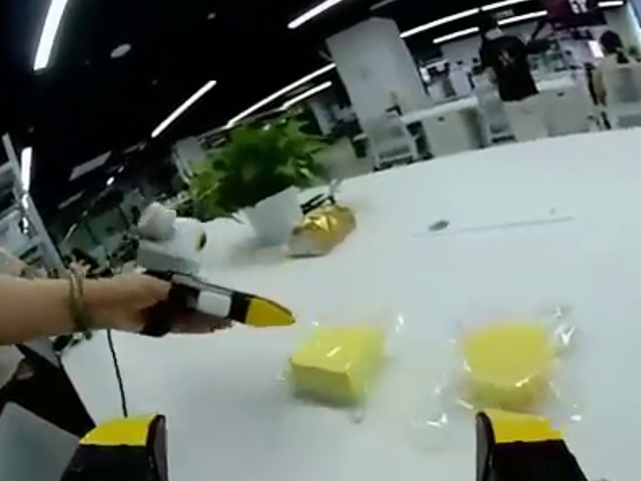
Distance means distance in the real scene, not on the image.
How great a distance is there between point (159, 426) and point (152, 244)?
28.4 centimetres

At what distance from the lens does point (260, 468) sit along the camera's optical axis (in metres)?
0.262

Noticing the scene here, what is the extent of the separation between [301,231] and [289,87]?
520.7 cm

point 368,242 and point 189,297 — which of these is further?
point 368,242

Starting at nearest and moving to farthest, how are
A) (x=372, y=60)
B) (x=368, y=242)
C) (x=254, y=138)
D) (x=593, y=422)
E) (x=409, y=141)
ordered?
(x=593, y=422), (x=368, y=242), (x=254, y=138), (x=409, y=141), (x=372, y=60)

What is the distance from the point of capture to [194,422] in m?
0.359

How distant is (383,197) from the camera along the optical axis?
36.23 inches

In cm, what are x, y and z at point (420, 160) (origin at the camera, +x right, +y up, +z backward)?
(99.5, 81.2, -325.5)

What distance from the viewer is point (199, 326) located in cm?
37.2

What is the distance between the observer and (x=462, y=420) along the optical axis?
23.2 cm

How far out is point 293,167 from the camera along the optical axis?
2.754 feet

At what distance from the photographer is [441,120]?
2.917 m

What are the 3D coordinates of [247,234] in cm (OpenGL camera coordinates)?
(-25.9, 2.2, -120.3)

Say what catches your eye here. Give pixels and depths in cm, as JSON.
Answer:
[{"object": "round block", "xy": [509, 360], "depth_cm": 22.3}, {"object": "square block", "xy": [338, 360], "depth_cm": 31.2}, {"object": "potted plant", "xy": [262, 186], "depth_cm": 83.3}]

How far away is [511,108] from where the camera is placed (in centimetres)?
233.1

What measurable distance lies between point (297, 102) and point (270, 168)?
4.989m

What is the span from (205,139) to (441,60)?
13.701ft
